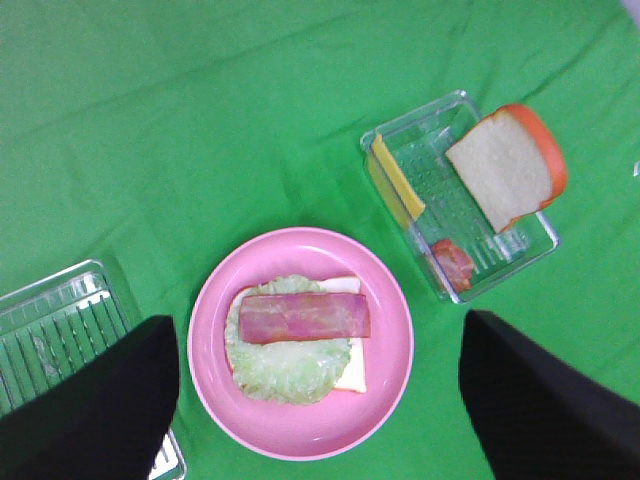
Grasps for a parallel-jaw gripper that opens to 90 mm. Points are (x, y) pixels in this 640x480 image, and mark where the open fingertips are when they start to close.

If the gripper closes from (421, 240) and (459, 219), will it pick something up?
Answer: No

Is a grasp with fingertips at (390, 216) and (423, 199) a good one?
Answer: Yes

